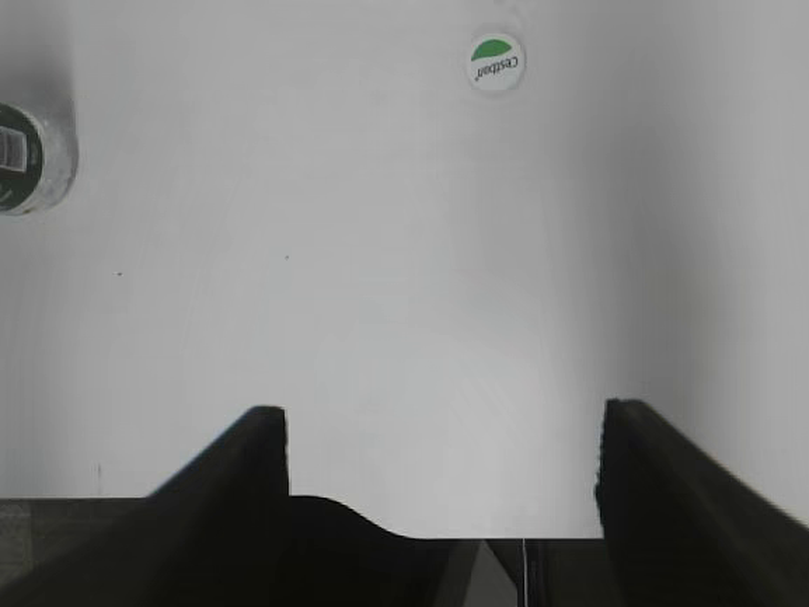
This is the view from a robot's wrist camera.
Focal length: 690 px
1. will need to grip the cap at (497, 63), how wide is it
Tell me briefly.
I'd estimate 29 mm.
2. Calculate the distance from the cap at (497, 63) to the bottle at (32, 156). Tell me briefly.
About 243 mm, straight-line.
